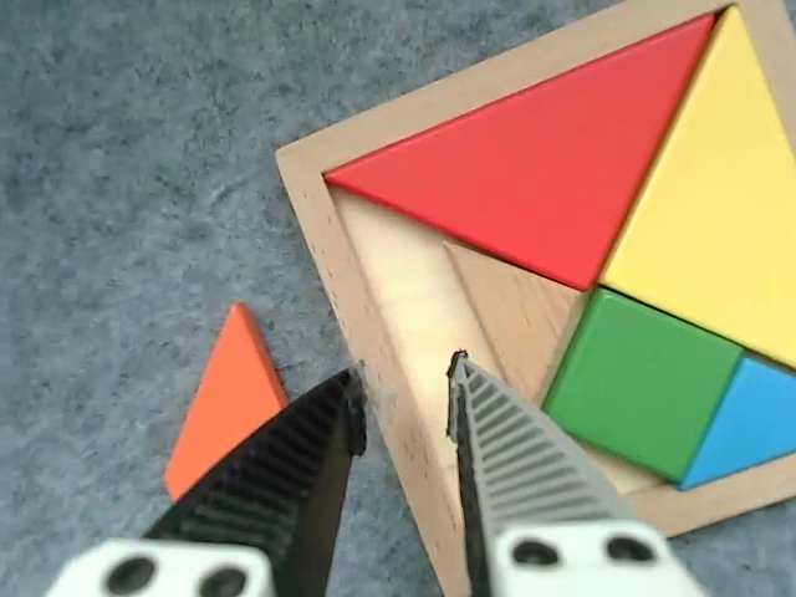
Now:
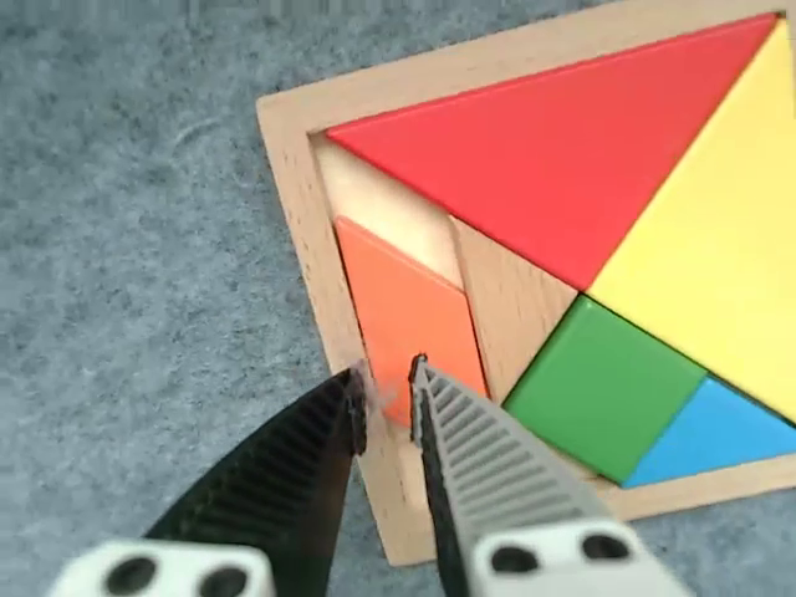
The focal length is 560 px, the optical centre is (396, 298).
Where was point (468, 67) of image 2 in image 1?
[457, 96]
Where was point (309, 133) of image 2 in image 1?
[323, 173]
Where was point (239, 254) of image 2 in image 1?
[273, 295]
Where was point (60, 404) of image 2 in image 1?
[117, 460]
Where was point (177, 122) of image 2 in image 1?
[211, 184]
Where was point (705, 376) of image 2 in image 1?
[742, 354]
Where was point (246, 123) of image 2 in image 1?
[271, 176]
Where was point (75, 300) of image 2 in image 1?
[128, 357]
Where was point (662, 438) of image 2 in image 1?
[712, 426]
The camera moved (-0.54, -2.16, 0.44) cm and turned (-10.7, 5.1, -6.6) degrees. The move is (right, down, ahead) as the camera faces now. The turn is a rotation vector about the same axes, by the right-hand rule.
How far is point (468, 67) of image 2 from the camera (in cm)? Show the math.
Match in image 1: (457, 96)
Lens distortion: small
Corrected for the turn = (457, 96) rotated by (10.7, -5.1, 6.6) degrees = (441, -23)
Parallax in y = -23 − 67 = -90 px
Pixels from centre = -23 − 298 = -321 px
Depth = (focal length × move down − pixels from centre × move ahead) / parallax = (560 × (-2.16) − (-321) × 0.44) / (-90) = (-1209.6 − (-141.24)) / (-90) = -1068.36 / (-90) = 11.9 cm
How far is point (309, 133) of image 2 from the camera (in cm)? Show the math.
Match in image 1: (323, 173)
Lens distortion: small
Corrected for the turn = (323, 173) rotated by (10.7, -5.1, 6.6) degrees = (288, 43)
Parallax in y = 43 − 133 = -90 px
Pixels from centre = 43 − 298 = -255 px
Depth = (focal length × move down − pixels from centre × move ahead) / parallax = (560 × (-2.16) − (-255) × 0.44) / (-90) = (-1209.6 − (-112.2)) / (-90) = -1097.4 / (-90) = 12.2 cm
